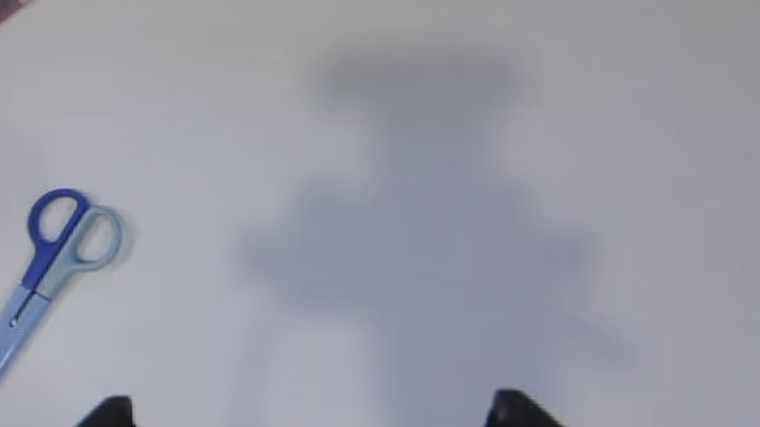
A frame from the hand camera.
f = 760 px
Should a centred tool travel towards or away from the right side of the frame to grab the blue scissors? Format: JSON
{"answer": "away from"}
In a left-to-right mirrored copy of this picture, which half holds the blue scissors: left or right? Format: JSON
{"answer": "right"}
